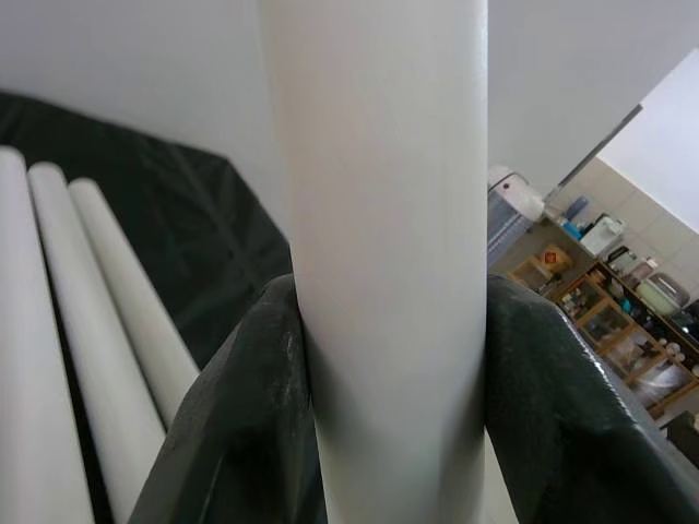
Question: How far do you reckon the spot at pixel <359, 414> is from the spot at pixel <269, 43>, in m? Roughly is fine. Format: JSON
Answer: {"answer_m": 0.06}

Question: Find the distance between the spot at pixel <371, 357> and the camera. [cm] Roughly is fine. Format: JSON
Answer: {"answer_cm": 7}

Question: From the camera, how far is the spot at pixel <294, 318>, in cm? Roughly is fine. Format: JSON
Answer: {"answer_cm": 7}

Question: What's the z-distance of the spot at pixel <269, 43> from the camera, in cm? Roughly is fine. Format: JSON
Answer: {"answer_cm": 7}

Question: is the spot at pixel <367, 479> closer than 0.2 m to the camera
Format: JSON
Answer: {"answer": true}

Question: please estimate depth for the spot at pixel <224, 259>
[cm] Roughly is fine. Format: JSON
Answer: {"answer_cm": 47}

